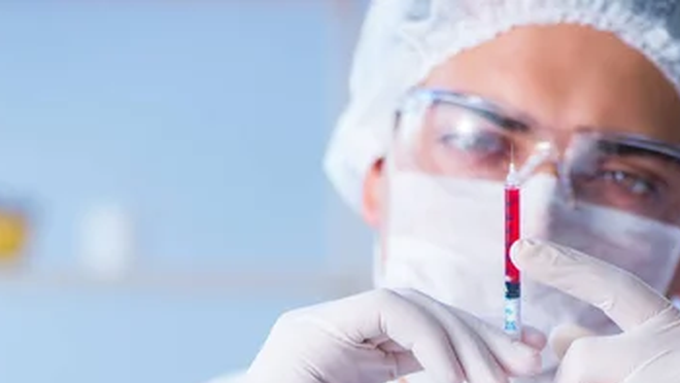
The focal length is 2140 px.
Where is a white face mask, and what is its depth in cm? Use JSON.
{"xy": [473, 275], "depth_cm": 93.4}
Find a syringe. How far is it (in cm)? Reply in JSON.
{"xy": [508, 312], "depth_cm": 81.5}
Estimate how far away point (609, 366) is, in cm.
82.5
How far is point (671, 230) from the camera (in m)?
0.96
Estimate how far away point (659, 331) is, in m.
0.82
